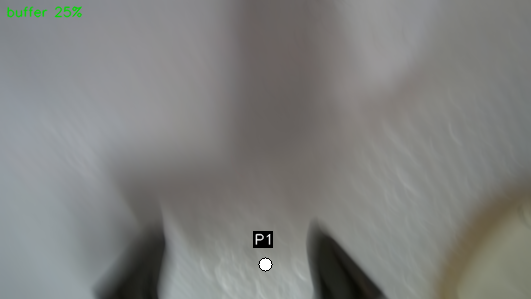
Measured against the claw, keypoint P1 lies right.
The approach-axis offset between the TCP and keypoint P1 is 0.4 inches.
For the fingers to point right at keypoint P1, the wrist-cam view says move down.
